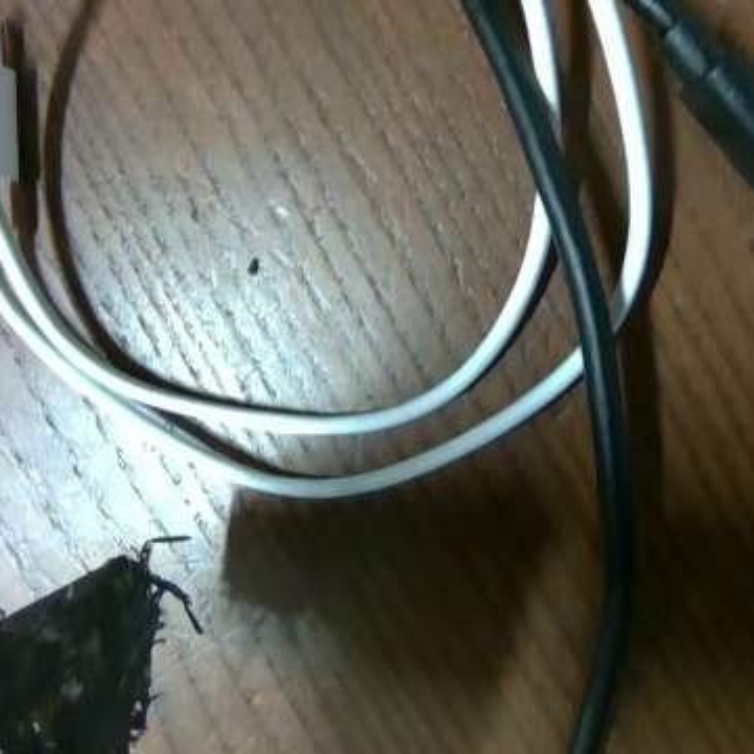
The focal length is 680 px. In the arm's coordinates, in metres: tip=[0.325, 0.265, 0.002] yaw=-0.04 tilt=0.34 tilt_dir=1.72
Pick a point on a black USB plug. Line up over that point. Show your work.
Black USB plug: pixel (729, 97)
Spot straight below the gripper: (479, 590)
Gap right in the image ~ 0.032 m
Gap up in the image ~ 0.070 m
Image right, in the arm's axes = (cos(yaw), sin(yaw)) = (cos(-0.04), sin(-0.04)) = (0.999, -0.040)
Image up, in the arm's axes = (-sin(yaw), cos(yaw)) = (0.040, 0.999)
Move = gap right * image right + gap up * image up = 0.032 * (0.999, -0.040) + 0.070 * (0.040, 0.999) = (0.035, 0.069) m
Target = tip + move = (0.325, 0.265) + (0.035, 0.069) = (0.360, 0.334) m
Distance to move = sqrt(0.035**2 + 0.069**2) = 0.077 m
Lined up to begin with (within 0.02 m)? 0.077 >= 0.02, so no
